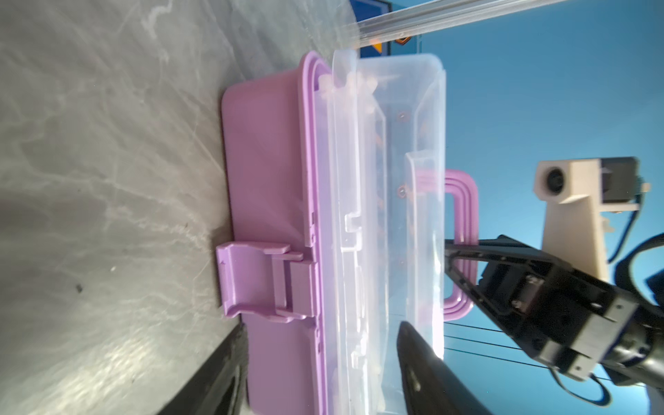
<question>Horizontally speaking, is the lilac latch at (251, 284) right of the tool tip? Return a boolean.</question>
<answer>False</answer>
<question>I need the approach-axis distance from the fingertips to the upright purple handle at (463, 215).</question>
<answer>Roughly 10.4 cm.</answer>
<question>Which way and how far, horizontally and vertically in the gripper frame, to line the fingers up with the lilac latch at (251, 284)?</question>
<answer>Move the gripper 4.7 cm left and 2.7 cm down.</answer>
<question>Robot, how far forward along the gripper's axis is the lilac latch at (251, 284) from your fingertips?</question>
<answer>Something like 5.5 cm.</answer>
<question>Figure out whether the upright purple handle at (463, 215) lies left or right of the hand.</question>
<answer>Right, I think.</answer>
